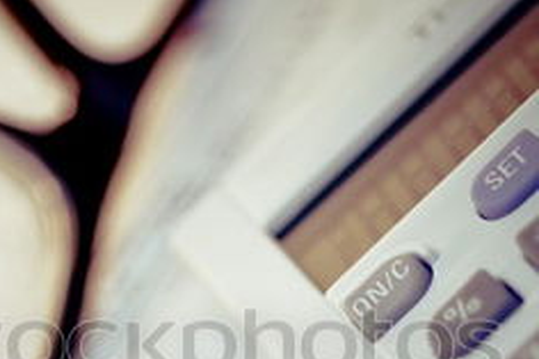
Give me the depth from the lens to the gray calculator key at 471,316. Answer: That's 7.1 inches.
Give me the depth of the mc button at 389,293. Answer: That's 7.2 inches.
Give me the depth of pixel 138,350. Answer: That's 8.3 inches.
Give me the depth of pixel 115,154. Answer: That's 8.9 inches.
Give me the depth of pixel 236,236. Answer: That's 7.5 inches.
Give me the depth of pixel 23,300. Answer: That's 8.6 inches.
